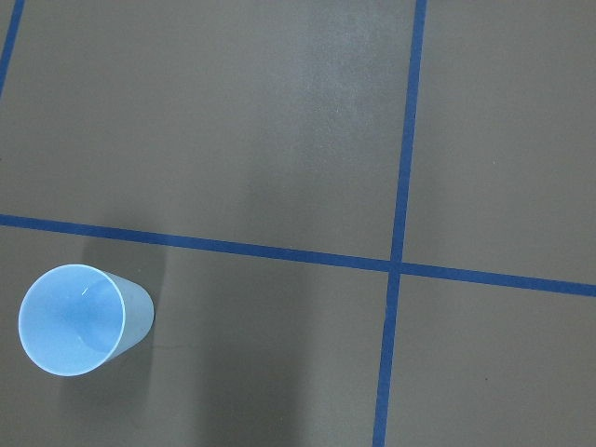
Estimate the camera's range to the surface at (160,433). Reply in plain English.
36.7cm or so.
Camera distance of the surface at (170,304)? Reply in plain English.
It's about 38.2cm away.
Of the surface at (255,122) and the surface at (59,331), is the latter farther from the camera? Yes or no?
no
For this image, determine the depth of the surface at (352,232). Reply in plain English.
It's 38.4cm away.
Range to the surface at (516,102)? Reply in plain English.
39.4cm or so.
